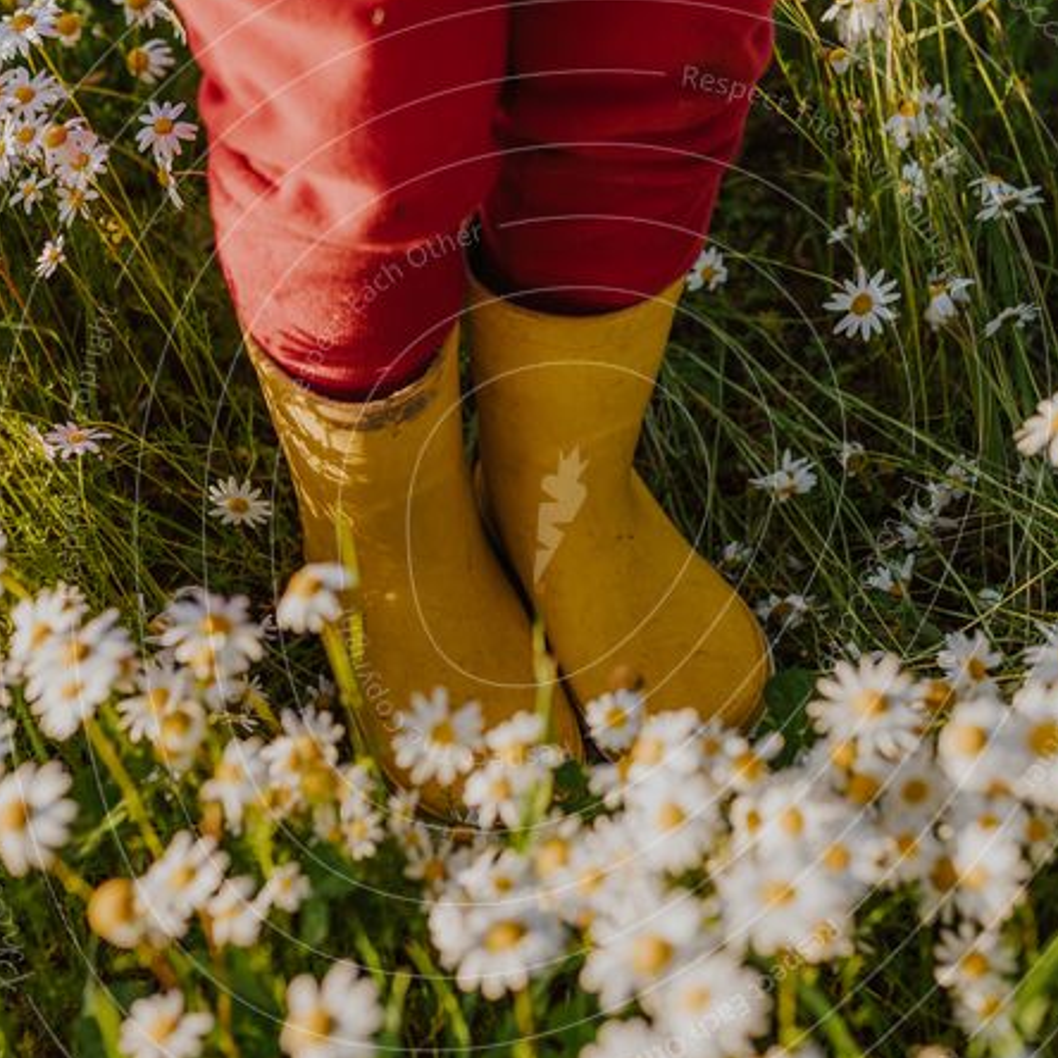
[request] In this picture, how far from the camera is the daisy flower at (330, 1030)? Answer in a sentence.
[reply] The camera is separated from the daisy flower at (330, 1030) by 63.4 centimetres.
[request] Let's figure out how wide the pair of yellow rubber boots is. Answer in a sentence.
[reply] Side to side, the width of the pair of yellow rubber boots is about 16.8 centimetres.
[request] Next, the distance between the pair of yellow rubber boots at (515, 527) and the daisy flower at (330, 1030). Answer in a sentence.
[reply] Measured in 3D, the distance from the pair of yellow rubber boots at (515, 527) to the daisy flower at (330, 1030) is 25.1 centimetres.
